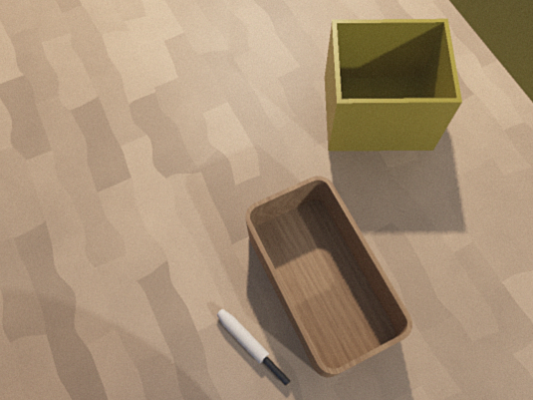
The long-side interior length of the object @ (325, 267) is 9.2 cm.
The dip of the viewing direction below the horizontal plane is 67°.
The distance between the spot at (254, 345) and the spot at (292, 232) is 6.9 cm.
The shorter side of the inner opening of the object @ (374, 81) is 5.2 cm.
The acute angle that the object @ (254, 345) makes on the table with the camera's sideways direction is 45°.
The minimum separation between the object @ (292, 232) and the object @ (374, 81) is 3.4 cm.
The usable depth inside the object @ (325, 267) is 2.8 cm.
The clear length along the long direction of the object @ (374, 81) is 6.2 cm.
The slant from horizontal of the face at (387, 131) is 90°.
